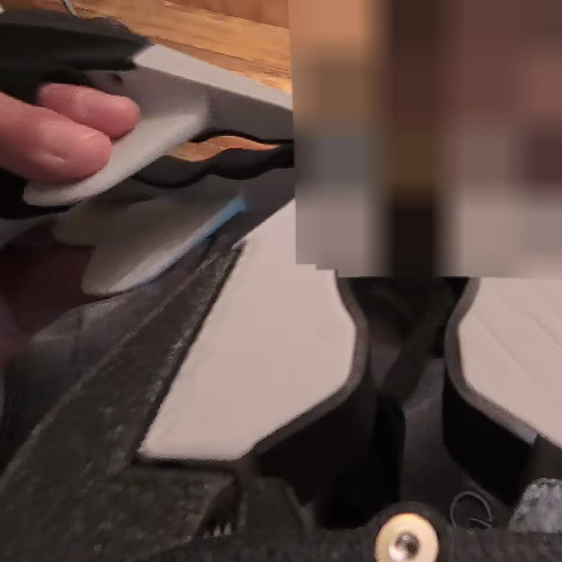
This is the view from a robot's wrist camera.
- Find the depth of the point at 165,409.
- Maybe 7.7 cm.
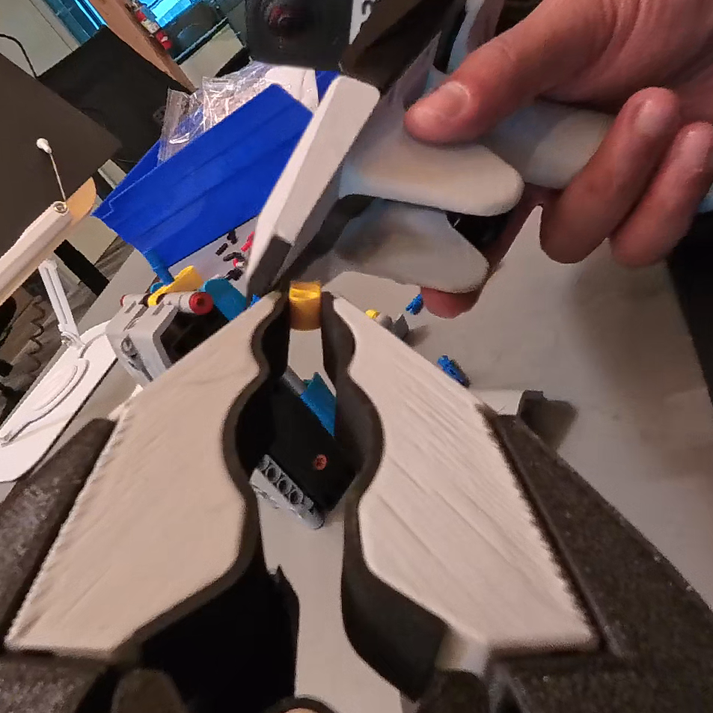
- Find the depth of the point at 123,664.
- Maybe 6.0 cm.
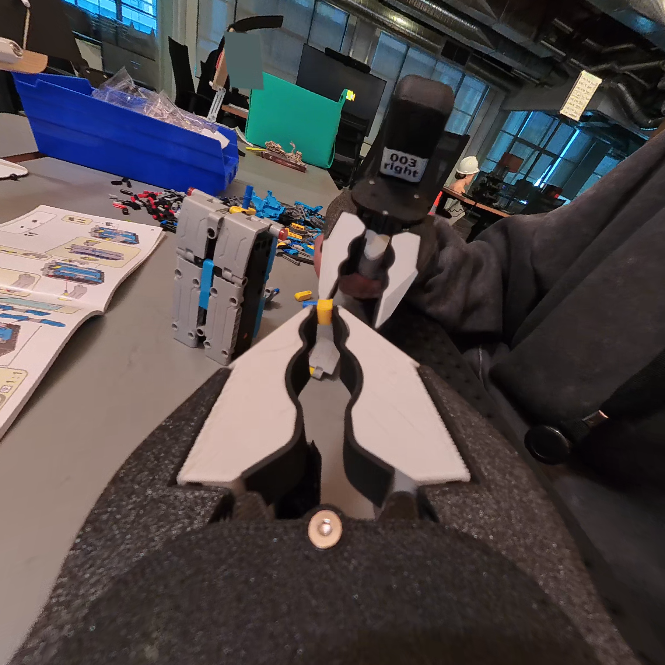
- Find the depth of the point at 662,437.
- Maybe 21.2 cm.
